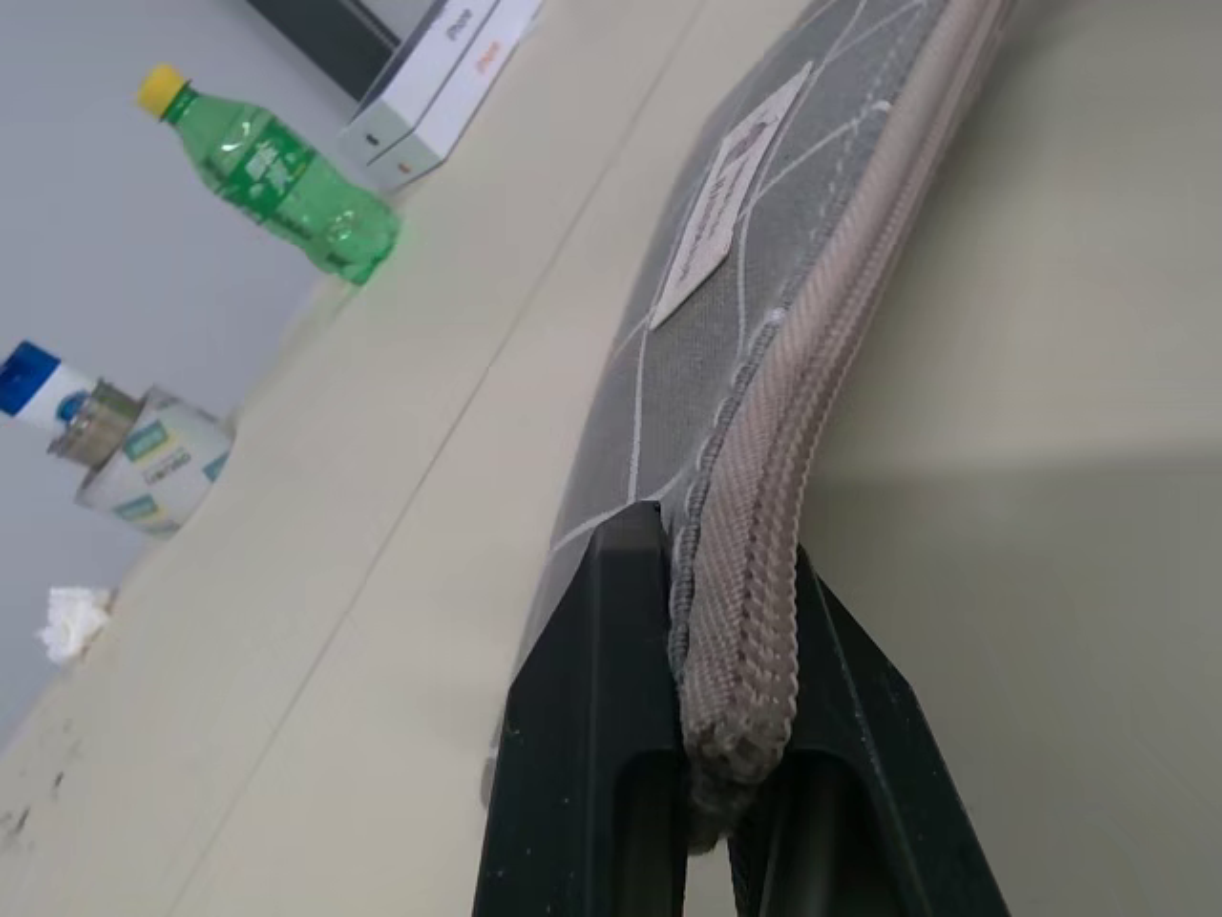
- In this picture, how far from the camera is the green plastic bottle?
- ~0.442 meters
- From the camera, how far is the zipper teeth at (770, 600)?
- ~0.063 meters
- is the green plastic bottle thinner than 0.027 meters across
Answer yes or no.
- No
